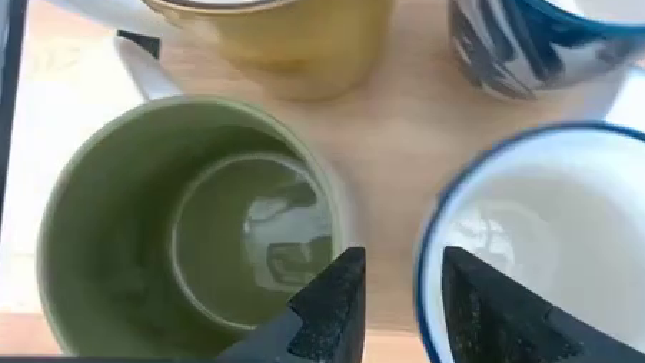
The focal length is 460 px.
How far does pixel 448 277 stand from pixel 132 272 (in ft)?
0.464

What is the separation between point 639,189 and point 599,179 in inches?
0.40

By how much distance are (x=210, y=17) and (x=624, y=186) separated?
0.390 feet

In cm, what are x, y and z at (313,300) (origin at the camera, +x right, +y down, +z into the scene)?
(-0.1, 2.0, 7.7)

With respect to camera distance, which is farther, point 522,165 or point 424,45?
point 424,45

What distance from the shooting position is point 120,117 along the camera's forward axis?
0.147 metres

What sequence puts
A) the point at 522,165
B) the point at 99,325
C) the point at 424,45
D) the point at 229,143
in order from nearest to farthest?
1. the point at 522,165
2. the point at 99,325
3. the point at 229,143
4. the point at 424,45

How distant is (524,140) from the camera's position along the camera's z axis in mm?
116

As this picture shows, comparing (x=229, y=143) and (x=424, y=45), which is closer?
(x=229, y=143)

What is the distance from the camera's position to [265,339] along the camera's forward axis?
2.52 inches

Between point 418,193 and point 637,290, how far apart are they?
0.358 ft

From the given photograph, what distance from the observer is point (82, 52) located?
0.269 m

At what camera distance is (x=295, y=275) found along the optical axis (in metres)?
0.223

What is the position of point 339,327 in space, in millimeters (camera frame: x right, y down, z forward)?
(3, 21, 67)

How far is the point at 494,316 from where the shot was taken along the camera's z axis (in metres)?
0.072

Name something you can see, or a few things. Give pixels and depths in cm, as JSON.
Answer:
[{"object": "olive mug", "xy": [190, 250], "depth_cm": 22.6}]

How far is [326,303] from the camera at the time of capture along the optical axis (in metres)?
0.075

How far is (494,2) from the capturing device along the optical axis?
130 millimetres
